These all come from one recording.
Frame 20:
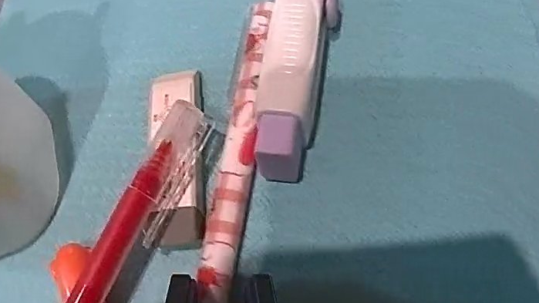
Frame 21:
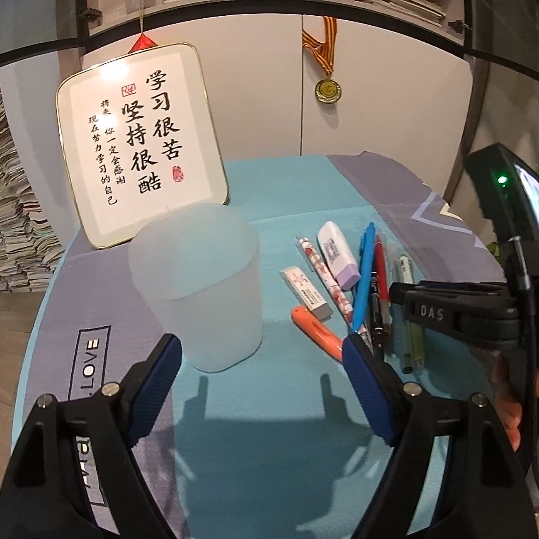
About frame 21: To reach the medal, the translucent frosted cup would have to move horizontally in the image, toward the right.
